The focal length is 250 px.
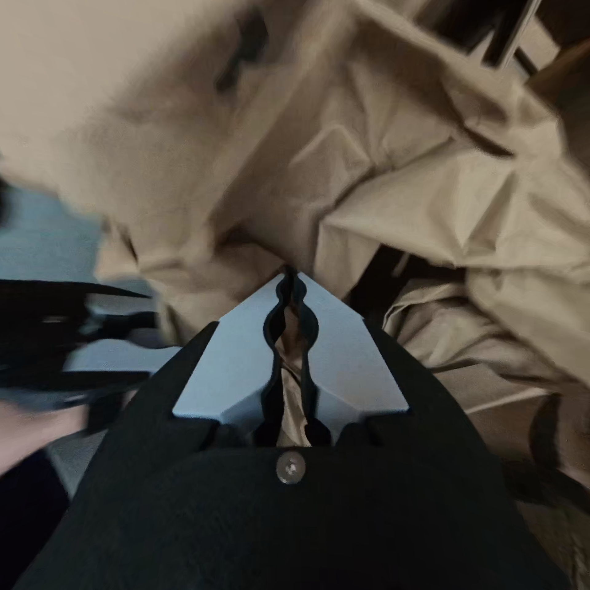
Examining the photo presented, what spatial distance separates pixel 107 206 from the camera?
9.4 cm

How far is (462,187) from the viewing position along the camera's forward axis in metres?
0.107

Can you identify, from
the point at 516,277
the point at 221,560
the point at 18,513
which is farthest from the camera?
the point at 18,513

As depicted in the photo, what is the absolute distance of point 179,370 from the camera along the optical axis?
76 mm

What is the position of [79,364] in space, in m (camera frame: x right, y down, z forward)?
(-0.117, 0.037, 0.134)

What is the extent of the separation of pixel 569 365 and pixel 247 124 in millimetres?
189

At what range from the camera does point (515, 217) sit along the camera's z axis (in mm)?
111

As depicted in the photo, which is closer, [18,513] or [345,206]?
[345,206]

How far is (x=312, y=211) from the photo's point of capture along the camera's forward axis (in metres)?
0.119

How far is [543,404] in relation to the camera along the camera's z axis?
0.218 meters

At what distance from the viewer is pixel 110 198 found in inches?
3.58

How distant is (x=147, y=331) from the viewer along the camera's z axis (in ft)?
0.636

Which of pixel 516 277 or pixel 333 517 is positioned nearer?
pixel 333 517

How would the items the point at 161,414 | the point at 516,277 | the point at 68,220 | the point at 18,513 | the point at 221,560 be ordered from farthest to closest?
1. the point at 18,513
2. the point at 68,220
3. the point at 516,277
4. the point at 161,414
5. the point at 221,560

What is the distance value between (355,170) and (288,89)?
46 mm

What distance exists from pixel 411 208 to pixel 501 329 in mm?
121

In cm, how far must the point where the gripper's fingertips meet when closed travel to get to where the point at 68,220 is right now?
29.1

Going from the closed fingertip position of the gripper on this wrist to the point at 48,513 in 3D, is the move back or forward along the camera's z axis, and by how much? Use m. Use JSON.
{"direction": "forward", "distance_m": 0.445}

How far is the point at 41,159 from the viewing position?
0.267ft

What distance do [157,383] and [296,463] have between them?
4.6 centimetres

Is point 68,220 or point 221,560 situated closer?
point 221,560

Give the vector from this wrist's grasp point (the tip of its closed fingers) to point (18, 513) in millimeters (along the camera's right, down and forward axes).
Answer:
(-631, 513, 412)

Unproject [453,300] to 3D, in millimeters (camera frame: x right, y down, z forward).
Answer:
(109, 4, 170)

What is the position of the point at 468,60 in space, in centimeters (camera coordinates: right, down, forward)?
(6.0, -8.1, 8.6)

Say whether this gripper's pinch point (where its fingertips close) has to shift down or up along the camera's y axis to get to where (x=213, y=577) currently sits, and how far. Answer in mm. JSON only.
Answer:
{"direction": "down", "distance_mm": 56}

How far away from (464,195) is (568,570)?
306 mm

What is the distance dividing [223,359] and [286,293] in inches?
2.25
